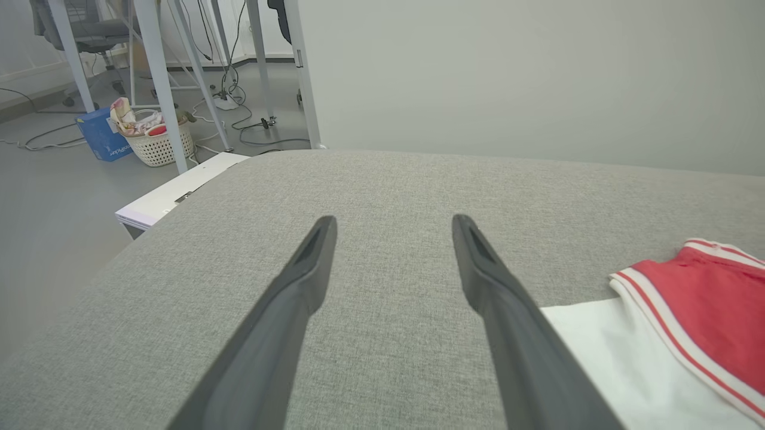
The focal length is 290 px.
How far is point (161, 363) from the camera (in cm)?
18.3
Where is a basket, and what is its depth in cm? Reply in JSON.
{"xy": [152, 148], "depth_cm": 115.9}
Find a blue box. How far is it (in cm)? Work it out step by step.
Pixel: (107, 142)
Edges: (91, 112), (116, 159)
Size in pixels = sqrt((116 - 91)^2 + (159 - 112)^2) = 53 px
Real size ≈ 20.9 cm
Depth = focal length * real size / size in pixels = 290 * 20.9 / 53 = 114.4 cm
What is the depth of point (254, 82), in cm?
225.9
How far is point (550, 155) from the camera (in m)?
0.596
